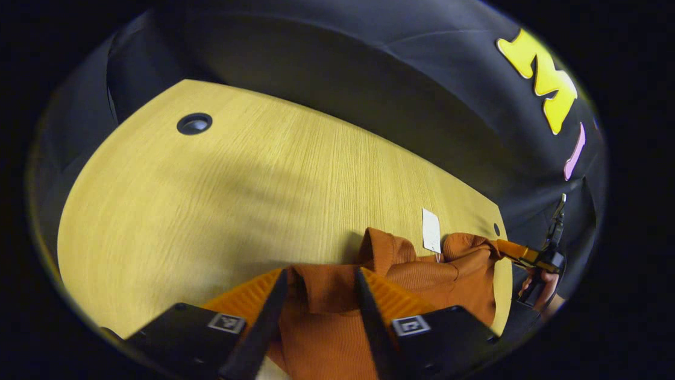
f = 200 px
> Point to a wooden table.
column 214, row 179
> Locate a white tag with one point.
column 431, row 231
